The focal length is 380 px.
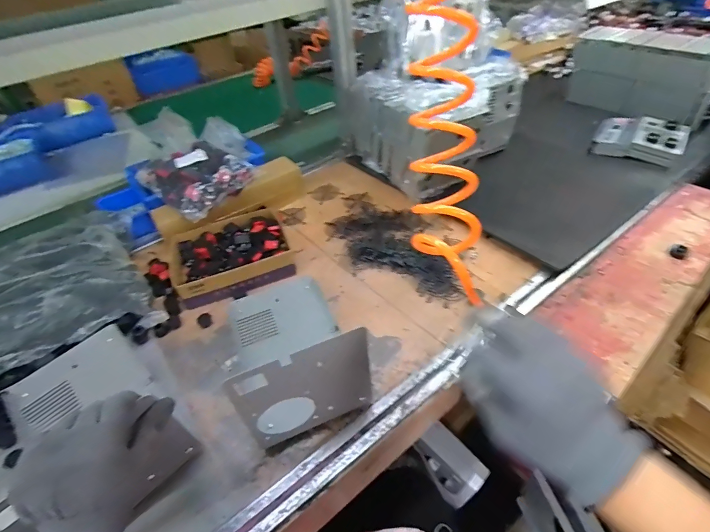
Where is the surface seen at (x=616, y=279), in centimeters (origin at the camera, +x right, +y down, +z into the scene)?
(44.2, 2.3, 64.2)

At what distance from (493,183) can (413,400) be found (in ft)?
1.859

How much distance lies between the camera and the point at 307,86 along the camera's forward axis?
4.359 feet

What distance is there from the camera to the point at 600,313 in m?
0.598

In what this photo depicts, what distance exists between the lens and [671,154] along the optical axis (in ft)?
2.685

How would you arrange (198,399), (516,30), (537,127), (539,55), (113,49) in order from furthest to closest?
(516,30) > (539,55) > (537,127) > (113,49) > (198,399)

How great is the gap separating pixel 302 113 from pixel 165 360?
0.976 m

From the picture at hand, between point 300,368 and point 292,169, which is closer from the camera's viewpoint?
point 300,368

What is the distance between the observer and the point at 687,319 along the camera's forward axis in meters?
0.365

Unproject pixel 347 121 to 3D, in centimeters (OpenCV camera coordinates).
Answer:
(-2.2, -41.4, 109.1)

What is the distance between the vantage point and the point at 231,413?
0.524m

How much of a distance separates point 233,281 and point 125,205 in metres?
0.433

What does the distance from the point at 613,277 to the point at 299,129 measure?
3.341 feet

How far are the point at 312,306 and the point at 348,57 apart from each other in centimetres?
63.4

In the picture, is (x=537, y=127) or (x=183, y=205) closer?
(x=183, y=205)

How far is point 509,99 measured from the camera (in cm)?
87.7

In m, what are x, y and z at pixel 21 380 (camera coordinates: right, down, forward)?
(-0.479, 0.164, 0.546)

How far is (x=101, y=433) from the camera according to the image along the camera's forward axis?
0.320 meters

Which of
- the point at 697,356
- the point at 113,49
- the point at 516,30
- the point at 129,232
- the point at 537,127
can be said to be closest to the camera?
the point at 697,356

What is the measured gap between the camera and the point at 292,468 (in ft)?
1.547

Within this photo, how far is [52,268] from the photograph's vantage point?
2.202 ft

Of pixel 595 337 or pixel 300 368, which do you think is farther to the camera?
pixel 595 337

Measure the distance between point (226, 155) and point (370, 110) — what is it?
1.169ft
